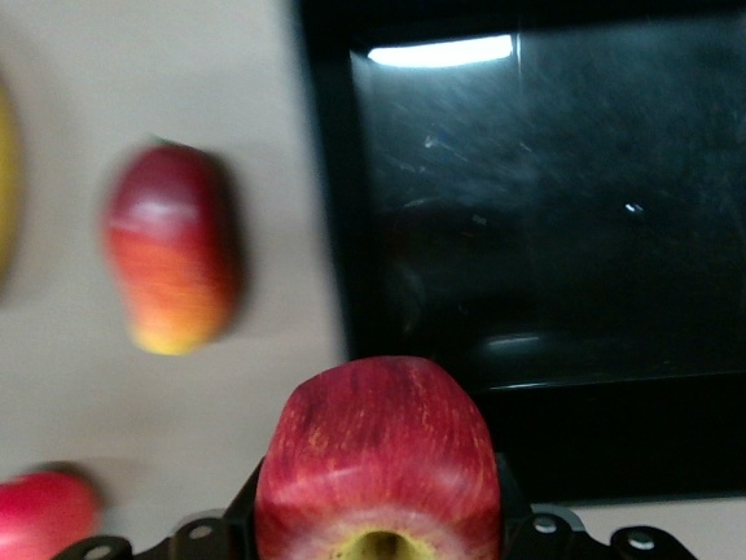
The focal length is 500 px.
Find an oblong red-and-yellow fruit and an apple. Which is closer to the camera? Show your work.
Oblong red-and-yellow fruit: at (171, 249), depth ≈ 25.4 cm
Apple: at (378, 463), depth ≈ 12.7 cm
Comparison: 12.7 < 25.4
Closer: apple
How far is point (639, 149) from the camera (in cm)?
27.8
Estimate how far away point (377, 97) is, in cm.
27.6
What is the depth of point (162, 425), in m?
0.351
